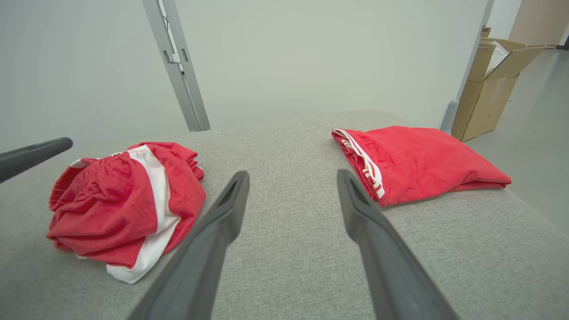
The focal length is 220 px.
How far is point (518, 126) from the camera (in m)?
1.231
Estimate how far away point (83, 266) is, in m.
0.220
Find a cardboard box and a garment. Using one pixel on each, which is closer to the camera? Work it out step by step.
Cardboard box: at (493, 66), depth ≈ 83.6 cm
Garment: at (115, 195), depth ≈ 21.5 cm
Comparison: 21.5 < 83.6
Answer: garment
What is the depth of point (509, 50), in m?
0.831
